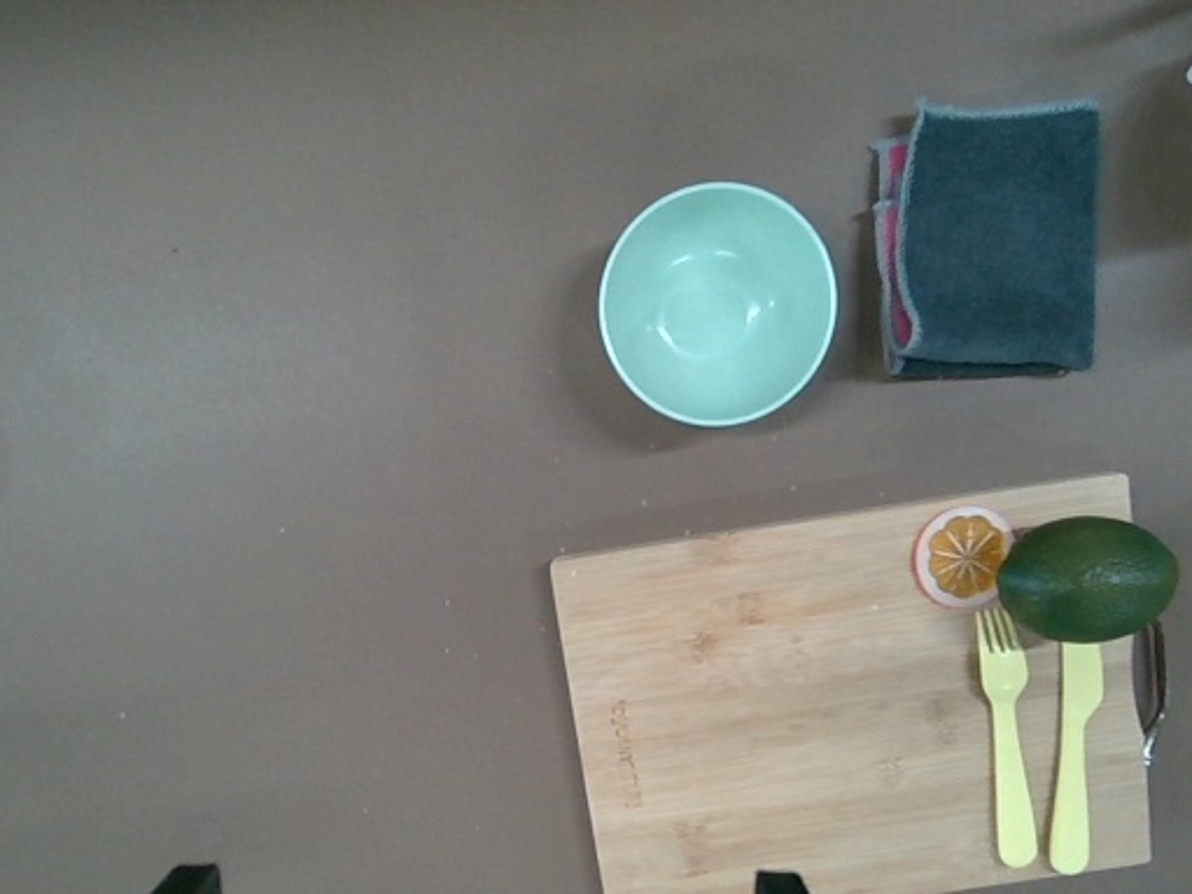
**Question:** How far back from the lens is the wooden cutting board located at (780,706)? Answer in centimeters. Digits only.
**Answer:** 52.5

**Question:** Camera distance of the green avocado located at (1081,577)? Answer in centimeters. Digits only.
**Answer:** 45.4

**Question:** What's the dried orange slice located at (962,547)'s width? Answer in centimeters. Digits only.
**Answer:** 4.9

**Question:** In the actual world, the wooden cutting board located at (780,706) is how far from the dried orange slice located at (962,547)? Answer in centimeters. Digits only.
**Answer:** 13.5

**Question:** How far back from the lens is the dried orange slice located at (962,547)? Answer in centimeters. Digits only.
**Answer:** 50.3

